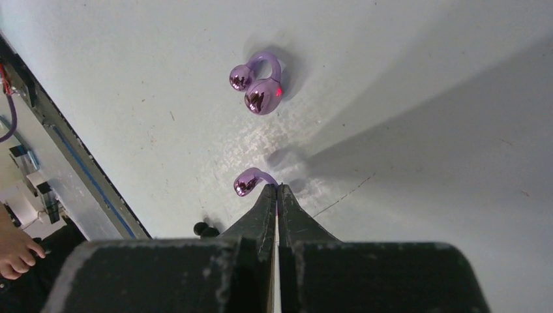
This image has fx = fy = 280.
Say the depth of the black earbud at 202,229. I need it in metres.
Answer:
about 0.251 metres
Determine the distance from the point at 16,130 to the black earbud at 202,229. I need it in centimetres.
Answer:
about 72.0 centimetres
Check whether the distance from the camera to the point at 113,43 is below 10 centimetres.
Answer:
no
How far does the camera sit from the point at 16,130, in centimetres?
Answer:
about 67.4 centimetres
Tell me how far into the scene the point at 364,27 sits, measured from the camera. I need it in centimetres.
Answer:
about 10.0 centimetres
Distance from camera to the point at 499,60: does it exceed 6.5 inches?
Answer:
no
